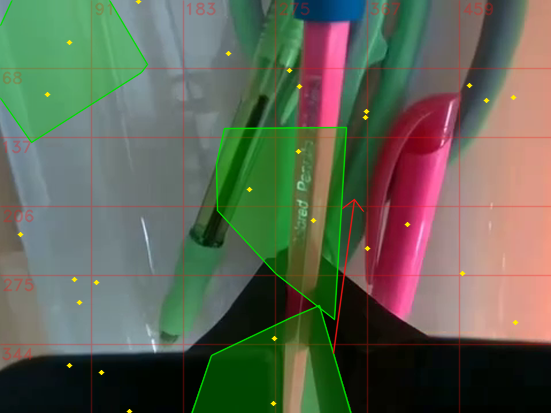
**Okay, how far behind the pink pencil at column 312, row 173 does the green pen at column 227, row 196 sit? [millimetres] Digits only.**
26

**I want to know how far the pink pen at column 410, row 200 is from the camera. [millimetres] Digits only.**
99

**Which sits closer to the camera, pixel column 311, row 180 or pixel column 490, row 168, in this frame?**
pixel column 311, row 180

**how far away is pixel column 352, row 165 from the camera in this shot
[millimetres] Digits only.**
101

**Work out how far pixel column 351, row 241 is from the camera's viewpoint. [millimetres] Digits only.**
108

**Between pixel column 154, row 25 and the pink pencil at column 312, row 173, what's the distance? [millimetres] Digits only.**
62

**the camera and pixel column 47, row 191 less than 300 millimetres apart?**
yes

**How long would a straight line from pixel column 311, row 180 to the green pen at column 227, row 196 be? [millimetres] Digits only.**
32

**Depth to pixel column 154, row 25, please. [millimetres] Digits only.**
96

